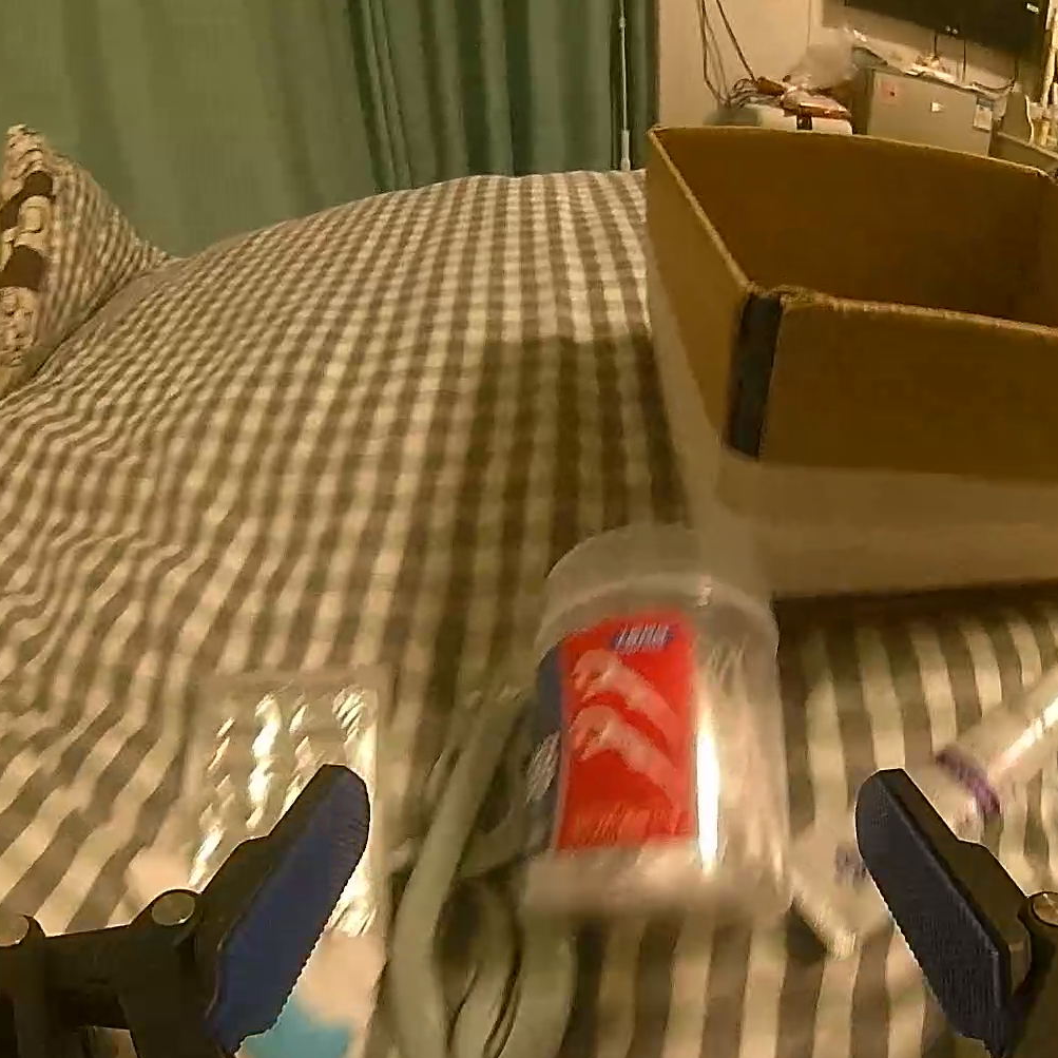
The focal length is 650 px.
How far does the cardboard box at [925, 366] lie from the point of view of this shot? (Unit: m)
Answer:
The cardboard box at [925, 366] is at a depth of 0.117 m.
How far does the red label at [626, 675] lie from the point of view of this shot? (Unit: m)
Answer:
The red label at [626, 675] is at a depth of 0.130 m.
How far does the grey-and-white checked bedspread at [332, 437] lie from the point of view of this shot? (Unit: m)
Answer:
The grey-and-white checked bedspread at [332, 437] is at a depth of 0.260 m.
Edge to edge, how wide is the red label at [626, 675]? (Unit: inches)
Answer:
Side to side, the width of the red label at [626, 675] is about 1.0 in.
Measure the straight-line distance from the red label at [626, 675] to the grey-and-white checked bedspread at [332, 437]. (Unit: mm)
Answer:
Between the red label at [626, 675] and the grey-and-white checked bedspread at [332, 437], the distance is 199 mm.
